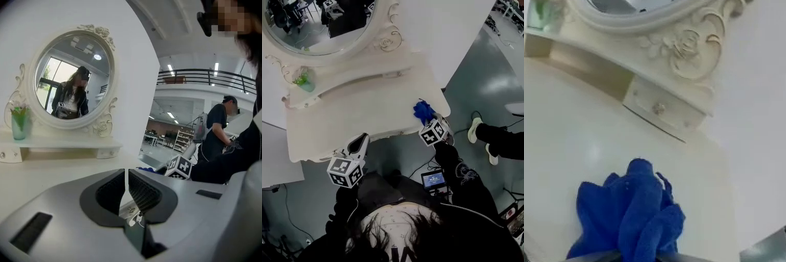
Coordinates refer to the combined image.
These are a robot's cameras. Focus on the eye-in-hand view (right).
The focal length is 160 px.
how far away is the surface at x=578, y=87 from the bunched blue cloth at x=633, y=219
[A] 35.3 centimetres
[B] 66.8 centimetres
[A]
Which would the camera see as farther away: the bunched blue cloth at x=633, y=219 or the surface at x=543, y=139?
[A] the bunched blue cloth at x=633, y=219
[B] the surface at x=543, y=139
[B]
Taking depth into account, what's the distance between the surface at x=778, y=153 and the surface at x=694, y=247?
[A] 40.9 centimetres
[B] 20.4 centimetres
[A]
